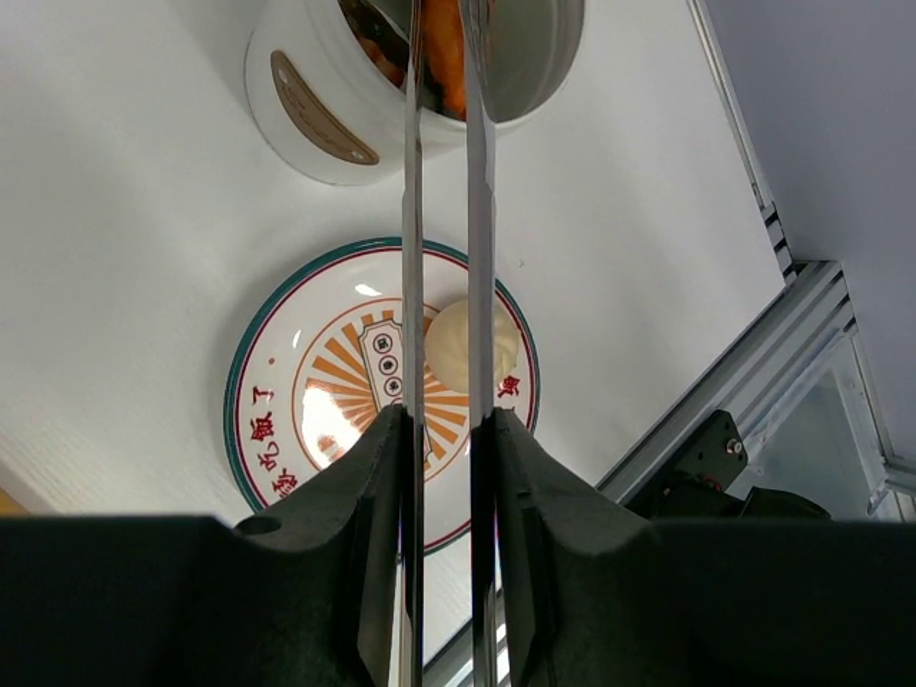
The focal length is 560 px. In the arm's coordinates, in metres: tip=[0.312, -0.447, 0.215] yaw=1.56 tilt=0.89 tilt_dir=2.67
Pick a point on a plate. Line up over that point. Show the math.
Plate: at (317, 365)
Spot straight below the gripper: (293, 351)
Offset right in the picture ~ 0.014 m
Offset up in the picture ~ -0.009 m
Picture right, in the arm's axes = (cos(yaw), sin(yaw)) = (cos(1.56), sin(1.56)) = (0.011, 1.000)
Picture up, in the arm's axes = (-sin(yaw), cos(yaw)) = (-1.000, 0.011)
Move = offset right * picture right + offset up * picture up = 0.014 * (0.011, 1.000) + (-0.009) * (-1.000, 0.011) = (0.009, 0.014) m
Target = tip + move = (0.312, -0.447) + (0.009, 0.014) = (0.321, -0.433) m
Length of the move = sqrt(0.009**2 + 0.014**2) = 0.017 m
Lined up before the move (within 0.02 m)? 0.017 < 0.02, so yes
